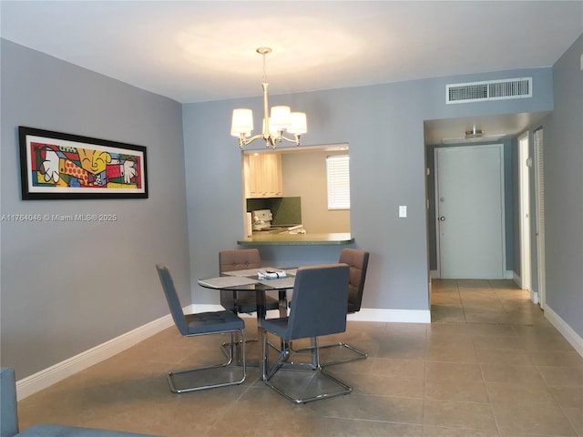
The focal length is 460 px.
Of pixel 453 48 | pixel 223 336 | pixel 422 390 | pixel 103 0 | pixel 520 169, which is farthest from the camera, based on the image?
pixel 520 169

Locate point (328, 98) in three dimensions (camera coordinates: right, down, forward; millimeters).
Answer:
(383, -1244, 4762)

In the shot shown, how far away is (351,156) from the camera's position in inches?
187

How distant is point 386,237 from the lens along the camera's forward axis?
469 cm

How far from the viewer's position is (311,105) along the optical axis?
15.8 feet

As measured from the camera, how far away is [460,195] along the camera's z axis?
6922 millimetres

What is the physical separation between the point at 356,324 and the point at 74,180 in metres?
2.94

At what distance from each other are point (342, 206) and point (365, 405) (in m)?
4.96

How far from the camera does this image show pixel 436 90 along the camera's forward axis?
446cm

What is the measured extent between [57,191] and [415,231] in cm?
324

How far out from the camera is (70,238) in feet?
11.7

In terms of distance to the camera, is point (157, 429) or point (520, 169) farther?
point (520, 169)

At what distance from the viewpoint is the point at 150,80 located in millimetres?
4164

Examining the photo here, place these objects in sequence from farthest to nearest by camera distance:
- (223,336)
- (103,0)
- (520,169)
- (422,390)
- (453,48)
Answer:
1. (520,169)
2. (223,336)
3. (453,48)
4. (422,390)
5. (103,0)

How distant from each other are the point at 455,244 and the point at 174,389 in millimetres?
5112

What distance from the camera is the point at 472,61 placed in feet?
12.9

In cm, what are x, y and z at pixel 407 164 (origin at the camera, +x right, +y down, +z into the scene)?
(116, -54, 459)

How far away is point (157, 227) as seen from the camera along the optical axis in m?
4.64

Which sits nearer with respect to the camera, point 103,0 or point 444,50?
point 103,0

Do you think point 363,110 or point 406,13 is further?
point 363,110

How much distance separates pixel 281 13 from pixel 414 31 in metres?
0.97

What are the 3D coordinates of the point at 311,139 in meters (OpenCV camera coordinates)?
(0.22, -0.83, 4.83)

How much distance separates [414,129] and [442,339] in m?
2.02
